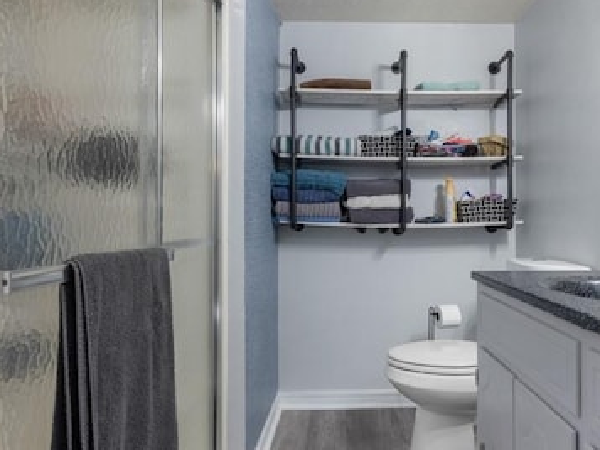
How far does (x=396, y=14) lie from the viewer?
2363 mm

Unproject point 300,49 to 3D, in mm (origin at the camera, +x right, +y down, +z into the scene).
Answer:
(20, -962, 2516)

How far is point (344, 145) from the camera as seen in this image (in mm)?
2287

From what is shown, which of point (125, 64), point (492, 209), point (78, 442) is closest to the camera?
point (78, 442)

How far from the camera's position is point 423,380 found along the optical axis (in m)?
1.70

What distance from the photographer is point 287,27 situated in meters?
2.52

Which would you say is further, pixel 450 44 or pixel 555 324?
pixel 450 44

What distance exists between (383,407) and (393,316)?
488 mm

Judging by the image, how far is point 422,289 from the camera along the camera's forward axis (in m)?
2.46

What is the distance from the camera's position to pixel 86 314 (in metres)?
0.76

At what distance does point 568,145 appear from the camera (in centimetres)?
186

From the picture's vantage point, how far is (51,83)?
78 cm

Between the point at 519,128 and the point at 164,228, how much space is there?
1.99 meters

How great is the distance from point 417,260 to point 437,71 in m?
1.05

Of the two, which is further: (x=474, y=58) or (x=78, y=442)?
(x=474, y=58)

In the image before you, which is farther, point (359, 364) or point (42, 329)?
point (359, 364)

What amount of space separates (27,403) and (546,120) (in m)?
2.20

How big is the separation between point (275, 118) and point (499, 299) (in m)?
1.62

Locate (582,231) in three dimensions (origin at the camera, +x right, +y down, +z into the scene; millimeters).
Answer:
(1154, 27, 1755)

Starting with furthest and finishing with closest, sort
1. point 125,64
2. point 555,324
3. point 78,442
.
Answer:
point 125,64, point 555,324, point 78,442

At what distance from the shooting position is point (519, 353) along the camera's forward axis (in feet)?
3.33

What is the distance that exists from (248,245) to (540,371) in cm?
115

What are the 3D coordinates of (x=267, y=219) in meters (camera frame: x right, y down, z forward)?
(-0.14, -0.03, 2.19)
